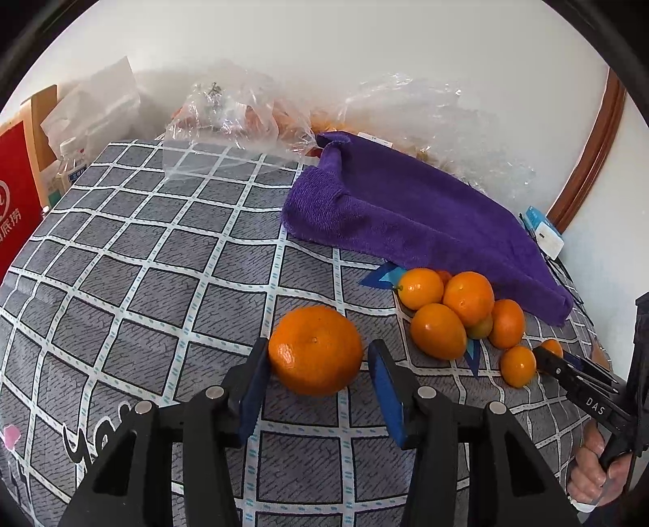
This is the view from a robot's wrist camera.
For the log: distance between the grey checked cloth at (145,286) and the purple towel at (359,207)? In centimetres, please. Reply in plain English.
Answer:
Measured point to point, the grey checked cloth at (145,286) and the purple towel at (359,207) are 14.9 centimetres apart.
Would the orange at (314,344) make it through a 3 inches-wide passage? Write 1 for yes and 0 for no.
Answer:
1
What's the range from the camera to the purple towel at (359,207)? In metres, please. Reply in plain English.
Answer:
The distance from the camera to the purple towel at (359,207) is 0.167 metres.
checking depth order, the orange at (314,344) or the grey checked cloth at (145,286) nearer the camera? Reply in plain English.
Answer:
The nearer to the camera, of the orange at (314,344) and the grey checked cloth at (145,286), is the orange.
